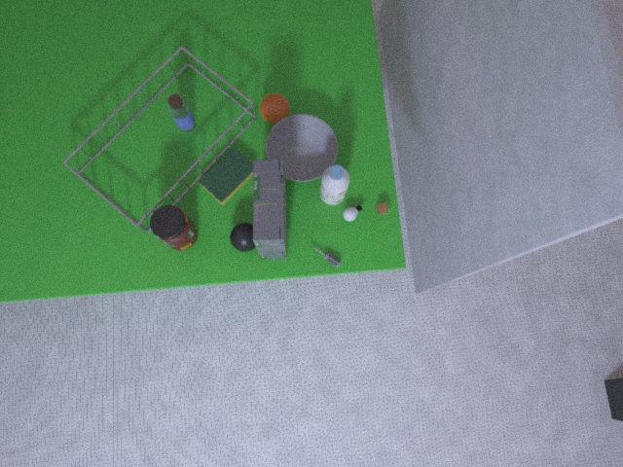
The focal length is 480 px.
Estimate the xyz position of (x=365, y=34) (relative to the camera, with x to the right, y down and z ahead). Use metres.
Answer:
(0.139, -0.513, 1.243)

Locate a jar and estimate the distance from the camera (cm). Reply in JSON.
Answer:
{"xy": [173, 228], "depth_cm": 98.9}

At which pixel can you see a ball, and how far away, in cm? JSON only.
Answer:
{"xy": [242, 236], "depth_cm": 105.3}

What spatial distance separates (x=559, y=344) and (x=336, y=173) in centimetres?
132.0

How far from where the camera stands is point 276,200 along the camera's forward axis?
3.013 ft

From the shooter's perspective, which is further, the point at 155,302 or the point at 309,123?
the point at 155,302

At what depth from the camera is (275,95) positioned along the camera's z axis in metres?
1.133

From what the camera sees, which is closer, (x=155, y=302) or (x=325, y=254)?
(x=325, y=254)

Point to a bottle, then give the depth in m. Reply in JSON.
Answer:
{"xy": [334, 185], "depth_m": 1.029}

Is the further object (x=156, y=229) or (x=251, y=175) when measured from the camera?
(x=251, y=175)

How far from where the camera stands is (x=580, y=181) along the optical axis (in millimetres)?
755

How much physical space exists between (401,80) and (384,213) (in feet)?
2.851

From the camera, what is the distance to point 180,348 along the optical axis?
1.781m

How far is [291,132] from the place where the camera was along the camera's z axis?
1161 millimetres

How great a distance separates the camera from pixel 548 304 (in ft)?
6.076

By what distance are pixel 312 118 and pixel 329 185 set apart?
19.8cm

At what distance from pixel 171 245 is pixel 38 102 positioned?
0.521m

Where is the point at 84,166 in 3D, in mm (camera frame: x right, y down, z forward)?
(-537, -158, 1139)

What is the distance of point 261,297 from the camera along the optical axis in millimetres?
1830

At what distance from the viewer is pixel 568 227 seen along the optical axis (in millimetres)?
796
